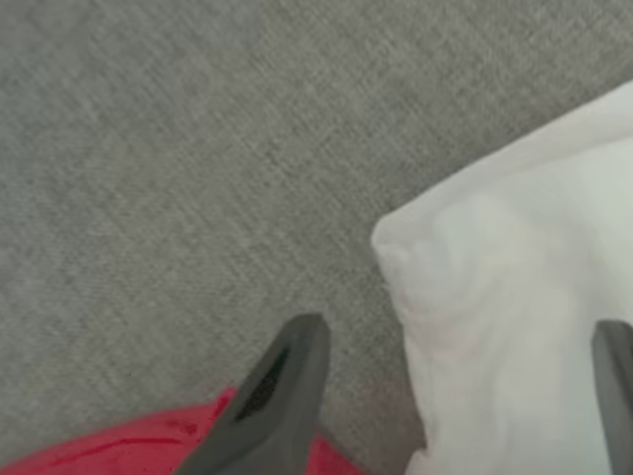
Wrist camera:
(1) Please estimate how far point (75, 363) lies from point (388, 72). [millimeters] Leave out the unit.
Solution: 83
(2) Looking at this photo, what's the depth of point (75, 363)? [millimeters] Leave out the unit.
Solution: 139
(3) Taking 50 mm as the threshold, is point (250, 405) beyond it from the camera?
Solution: Yes
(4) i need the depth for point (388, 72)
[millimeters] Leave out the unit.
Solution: 121
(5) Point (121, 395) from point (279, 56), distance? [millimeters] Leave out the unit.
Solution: 72
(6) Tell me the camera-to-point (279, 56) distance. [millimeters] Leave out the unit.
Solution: 126
